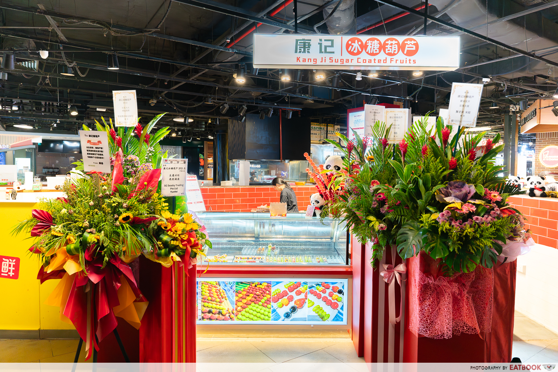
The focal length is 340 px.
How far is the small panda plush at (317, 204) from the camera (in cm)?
346.3
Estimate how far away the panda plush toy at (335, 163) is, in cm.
371.7
